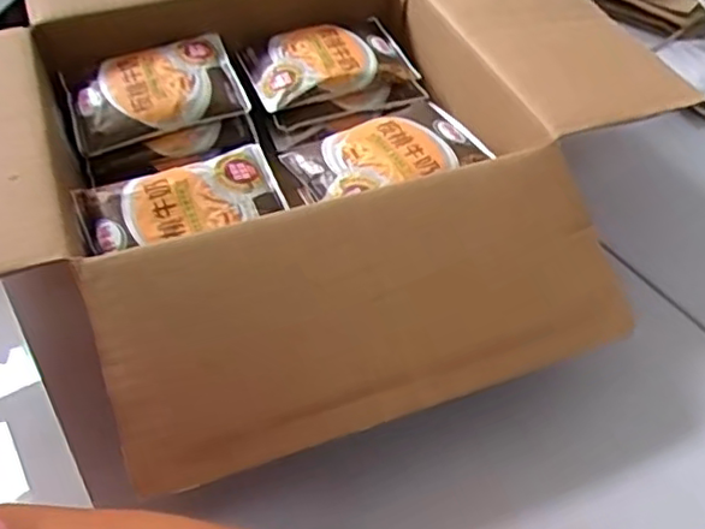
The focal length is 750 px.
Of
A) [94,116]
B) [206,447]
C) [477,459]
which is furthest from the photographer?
[94,116]

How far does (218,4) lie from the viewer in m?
0.638

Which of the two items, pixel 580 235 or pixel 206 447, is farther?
pixel 580 235

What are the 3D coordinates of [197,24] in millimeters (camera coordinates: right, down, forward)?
(-133, -207, 648)

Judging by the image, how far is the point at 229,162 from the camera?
20.53 inches

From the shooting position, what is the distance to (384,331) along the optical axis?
0.430 metres

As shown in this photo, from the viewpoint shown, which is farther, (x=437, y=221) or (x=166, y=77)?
(x=166, y=77)

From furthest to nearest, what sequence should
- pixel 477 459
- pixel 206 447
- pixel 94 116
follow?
1. pixel 94 116
2. pixel 477 459
3. pixel 206 447

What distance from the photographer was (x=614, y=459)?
44.5cm

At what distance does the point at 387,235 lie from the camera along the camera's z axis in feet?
1.447

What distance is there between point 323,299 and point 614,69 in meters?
0.340

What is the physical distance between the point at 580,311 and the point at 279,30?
0.388 meters

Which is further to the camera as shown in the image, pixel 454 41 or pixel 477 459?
pixel 454 41

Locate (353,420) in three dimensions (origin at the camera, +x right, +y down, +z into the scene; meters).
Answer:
(0.000, 0.085, 0.412)

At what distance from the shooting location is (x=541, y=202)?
1.533ft

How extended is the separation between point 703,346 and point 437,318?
0.178 meters

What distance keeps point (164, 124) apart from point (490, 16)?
274 millimetres

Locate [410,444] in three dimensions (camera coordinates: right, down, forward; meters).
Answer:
(0.033, 0.102, 0.426)

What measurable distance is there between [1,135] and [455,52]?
0.356 meters

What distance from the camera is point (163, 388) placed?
1.300 ft

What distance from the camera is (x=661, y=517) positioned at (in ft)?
1.418

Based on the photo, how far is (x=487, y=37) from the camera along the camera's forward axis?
1.959 feet

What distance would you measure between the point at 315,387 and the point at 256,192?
156 mm
